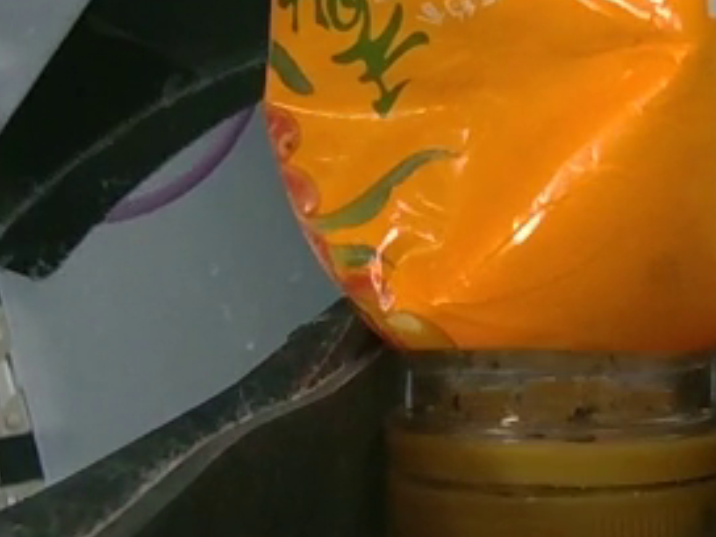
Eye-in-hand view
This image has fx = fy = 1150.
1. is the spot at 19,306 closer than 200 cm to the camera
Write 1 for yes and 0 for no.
1
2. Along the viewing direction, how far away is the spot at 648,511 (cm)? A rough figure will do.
Approx. 11 cm.
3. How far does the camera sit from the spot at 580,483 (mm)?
Approx. 110 mm.
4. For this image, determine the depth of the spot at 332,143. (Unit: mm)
Approx. 116 mm.
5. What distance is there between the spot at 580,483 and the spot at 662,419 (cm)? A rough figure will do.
Approx. 1 cm.
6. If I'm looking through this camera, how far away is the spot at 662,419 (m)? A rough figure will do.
Approx. 0.11 m.
